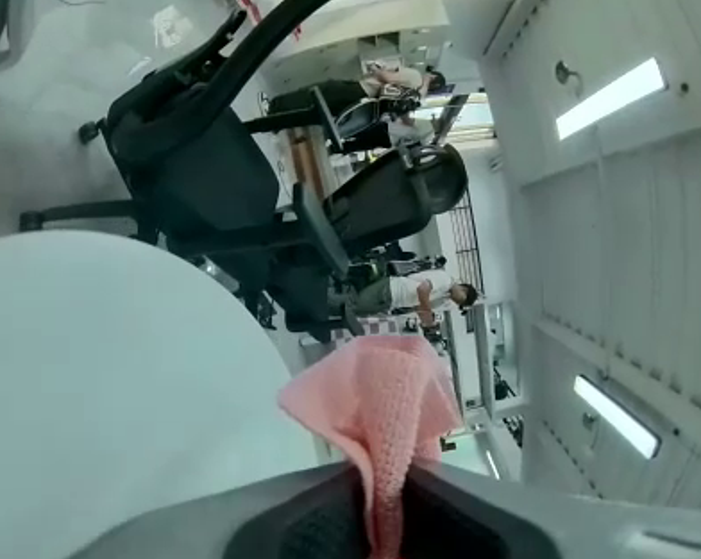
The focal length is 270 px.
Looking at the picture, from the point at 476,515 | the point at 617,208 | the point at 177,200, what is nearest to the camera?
the point at 476,515

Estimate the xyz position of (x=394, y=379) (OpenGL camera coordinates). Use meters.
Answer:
(0.015, -0.035, -0.090)

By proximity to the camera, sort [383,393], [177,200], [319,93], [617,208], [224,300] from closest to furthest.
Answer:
[383,393] → [224,300] → [177,200] → [319,93] → [617,208]

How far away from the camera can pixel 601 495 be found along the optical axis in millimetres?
1683

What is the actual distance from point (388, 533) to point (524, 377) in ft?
14.314

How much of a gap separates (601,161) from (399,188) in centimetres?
235.4

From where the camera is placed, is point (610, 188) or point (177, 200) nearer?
point (177, 200)

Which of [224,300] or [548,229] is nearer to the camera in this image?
[224,300]

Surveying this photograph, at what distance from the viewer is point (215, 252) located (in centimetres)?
57.4

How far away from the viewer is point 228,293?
0.876 ft

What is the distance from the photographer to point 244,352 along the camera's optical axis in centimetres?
26.7

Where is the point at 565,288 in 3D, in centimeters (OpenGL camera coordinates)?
(250.9, -1.0, -262.0)

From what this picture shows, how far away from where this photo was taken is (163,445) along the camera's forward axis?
0.144m

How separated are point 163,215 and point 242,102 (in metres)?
1.927

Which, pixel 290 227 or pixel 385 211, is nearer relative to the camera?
pixel 290 227

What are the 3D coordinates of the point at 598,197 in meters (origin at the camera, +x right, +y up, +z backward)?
(2.229, 0.876, -1.921)

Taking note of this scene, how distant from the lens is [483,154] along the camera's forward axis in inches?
183.74

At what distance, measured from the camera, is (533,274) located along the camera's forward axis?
3262mm

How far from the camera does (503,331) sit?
389.8 cm

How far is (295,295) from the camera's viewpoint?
962 mm

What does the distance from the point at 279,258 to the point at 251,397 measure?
741 millimetres

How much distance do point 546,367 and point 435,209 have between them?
364.2 cm

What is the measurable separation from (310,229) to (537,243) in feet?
11.985
